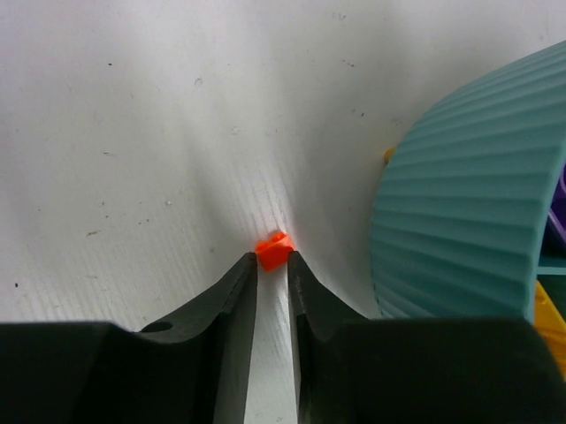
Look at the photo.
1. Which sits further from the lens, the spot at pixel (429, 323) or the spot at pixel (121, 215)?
the spot at pixel (121, 215)
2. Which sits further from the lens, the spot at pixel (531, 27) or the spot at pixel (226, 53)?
the spot at pixel (531, 27)
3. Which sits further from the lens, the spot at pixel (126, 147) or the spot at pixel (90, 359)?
the spot at pixel (126, 147)
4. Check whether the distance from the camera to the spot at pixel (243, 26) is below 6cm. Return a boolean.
false
